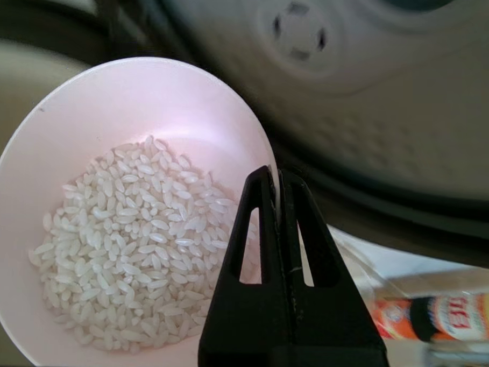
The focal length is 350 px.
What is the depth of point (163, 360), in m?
0.151
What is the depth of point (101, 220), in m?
0.173
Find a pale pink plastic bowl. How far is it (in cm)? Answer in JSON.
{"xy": [139, 97], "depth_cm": 16.4}
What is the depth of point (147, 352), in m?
0.157
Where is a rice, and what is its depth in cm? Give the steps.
Location: (126, 259)
Edge pixels: (98, 348), (159, 140)
Apparent size = sqrt((159 - 98)**2 + (348 - 140)**2) = 217 px
True size ~ 10.3 cm
Depth = focal length * true size / apparent size = 350 * 10.3 / 217 = 16.6 cm
